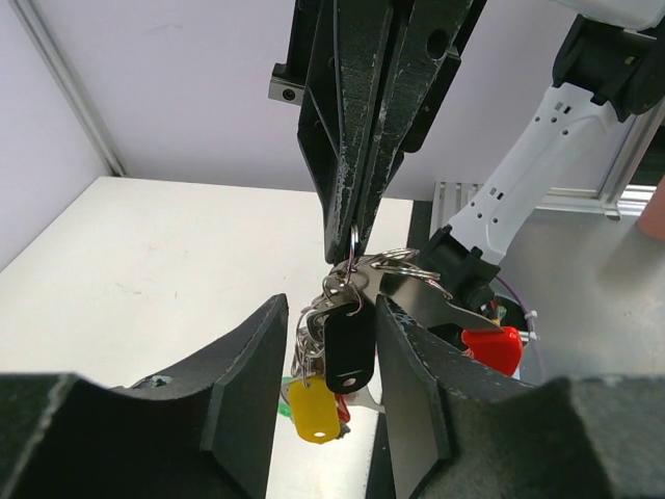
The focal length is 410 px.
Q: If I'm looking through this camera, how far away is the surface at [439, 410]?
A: 6.1 cm
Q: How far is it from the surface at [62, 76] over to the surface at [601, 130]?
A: 89.2 cm
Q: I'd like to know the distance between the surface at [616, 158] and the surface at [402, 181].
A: 35.5 cm
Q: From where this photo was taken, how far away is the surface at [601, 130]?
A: 39.4 cm
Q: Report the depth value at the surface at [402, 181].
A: 80.0 cm
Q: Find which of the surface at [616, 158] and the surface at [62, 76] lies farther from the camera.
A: the surface at [62, 76]
